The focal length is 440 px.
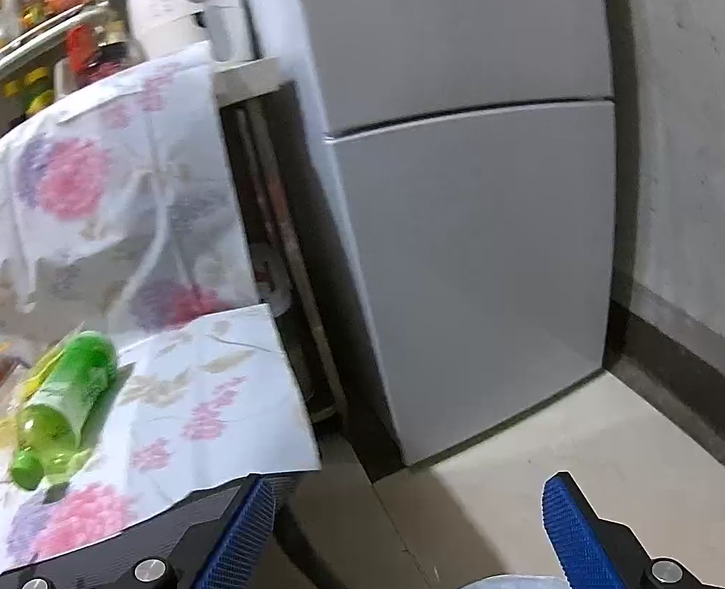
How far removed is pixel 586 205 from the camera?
680 millimetres

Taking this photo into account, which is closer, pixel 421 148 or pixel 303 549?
pixel 303 549

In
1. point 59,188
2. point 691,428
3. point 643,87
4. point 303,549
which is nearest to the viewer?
point 303,549

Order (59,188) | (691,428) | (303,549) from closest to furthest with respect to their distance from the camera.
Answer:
(303,549) → (59,188) → (691,428)

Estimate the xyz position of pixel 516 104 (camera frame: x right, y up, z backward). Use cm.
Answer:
(21.3, 28.4, -57.1)

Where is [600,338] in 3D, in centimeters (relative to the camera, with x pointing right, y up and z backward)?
(50.3, -8.1, -83.6)

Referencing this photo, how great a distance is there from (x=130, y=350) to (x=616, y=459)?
0.828 meters

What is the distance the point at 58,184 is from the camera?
45.9 centimetres

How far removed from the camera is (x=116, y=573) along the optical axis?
21.0 cm

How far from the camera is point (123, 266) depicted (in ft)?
1.655

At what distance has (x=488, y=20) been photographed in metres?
0.500

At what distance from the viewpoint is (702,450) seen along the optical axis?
0.629m

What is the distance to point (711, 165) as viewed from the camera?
55.0cm

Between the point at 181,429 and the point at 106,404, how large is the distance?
0.497ft

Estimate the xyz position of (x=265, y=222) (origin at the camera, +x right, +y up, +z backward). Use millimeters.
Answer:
(-157, 119, -697)

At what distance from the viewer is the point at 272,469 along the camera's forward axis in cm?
26.2

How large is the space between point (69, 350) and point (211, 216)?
22.8 cm

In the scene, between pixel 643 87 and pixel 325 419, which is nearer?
pixel 643 87

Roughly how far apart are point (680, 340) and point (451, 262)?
1.757ft

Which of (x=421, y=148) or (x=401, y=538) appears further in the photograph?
(x=401, y=538)

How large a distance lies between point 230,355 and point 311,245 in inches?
15.45

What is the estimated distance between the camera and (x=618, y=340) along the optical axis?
0.902 meters

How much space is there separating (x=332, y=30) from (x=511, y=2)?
0.855 ft
